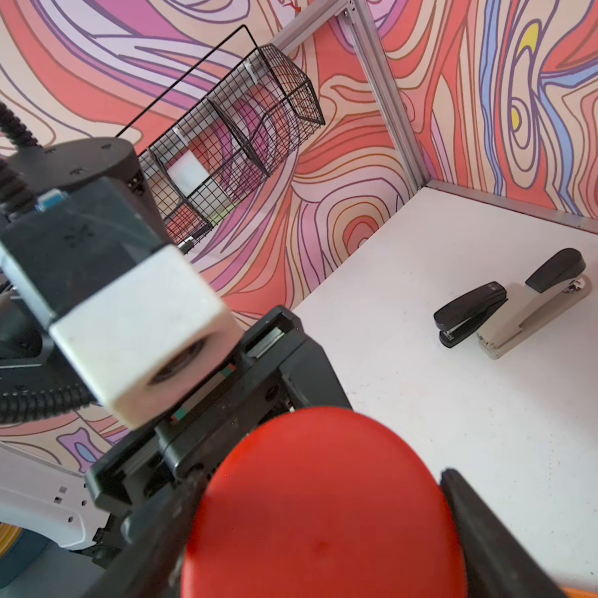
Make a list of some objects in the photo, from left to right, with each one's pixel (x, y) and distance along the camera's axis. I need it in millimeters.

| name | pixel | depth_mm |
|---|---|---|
| black wire basket | [226, 146] | 602 |
| small black stapler | [461, 317] | 453 |
| beige and black stapler | [559, 284] | 405 |

